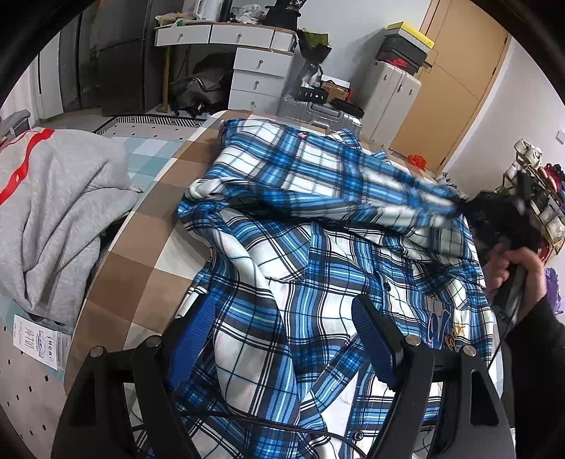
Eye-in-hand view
What's the range from the camera to the surface at (x=376, y=101)? Answer in cm. 108.2
the camera and the surface at (x=366, y=105) less than 300 cm apart? Write 1 for yes and 0 for no. 1
i need the depth for the surface at (x=394, y=261)
Answer in cm. 27.7
The surface at (x=249, y=69) — depth? Answer in cm. 100.9
Can you tell how far the surface at (x=243, y=107) is from the camera? Answer in cm. 122.8
what depth is the surface at (x=317, y=120) at
Answer in cm. 105.0
